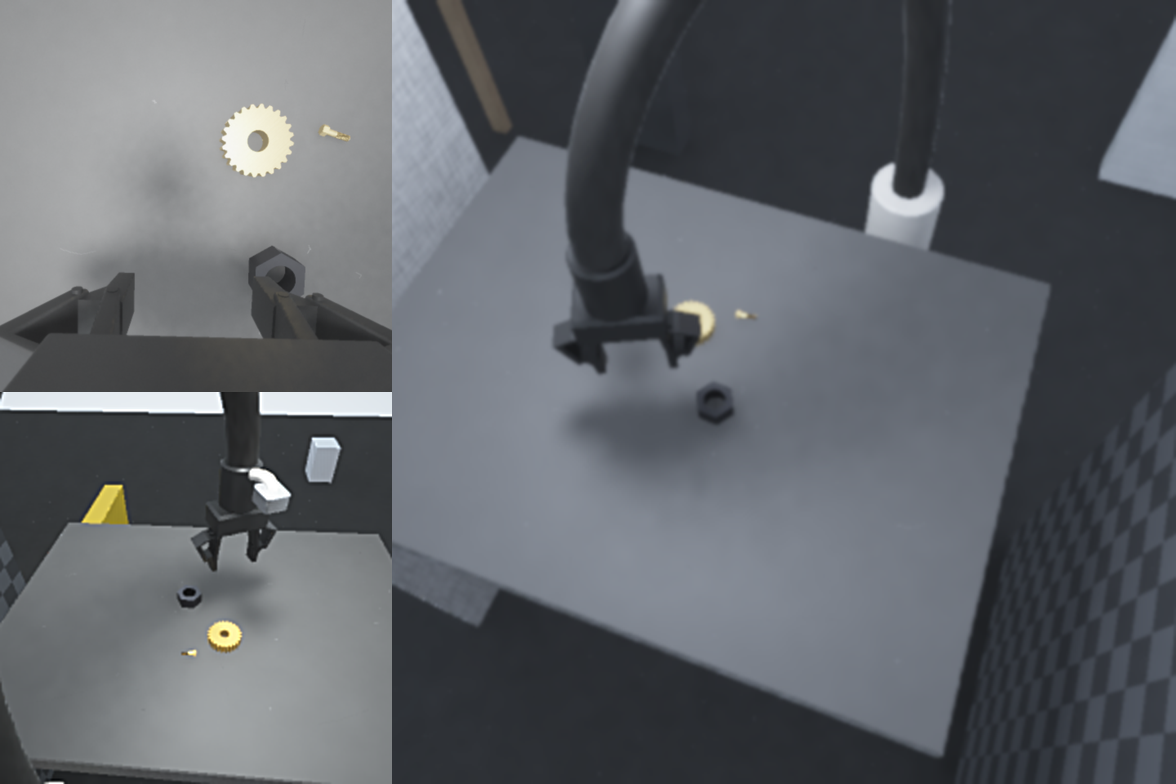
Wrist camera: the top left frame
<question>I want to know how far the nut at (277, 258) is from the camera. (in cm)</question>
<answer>approx. 20.9 centimeters</answer>
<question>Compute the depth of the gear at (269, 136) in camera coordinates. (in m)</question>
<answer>approx. 0.203 meters</answer>
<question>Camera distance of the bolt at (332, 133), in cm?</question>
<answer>approx. 21.5 centimeters</answer>
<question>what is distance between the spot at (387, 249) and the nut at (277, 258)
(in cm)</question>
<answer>approx. 10.4 centimeters</answer>
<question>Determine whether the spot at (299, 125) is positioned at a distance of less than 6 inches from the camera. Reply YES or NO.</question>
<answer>NO</answer>
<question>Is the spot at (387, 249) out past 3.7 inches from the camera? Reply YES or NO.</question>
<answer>YES</answer>
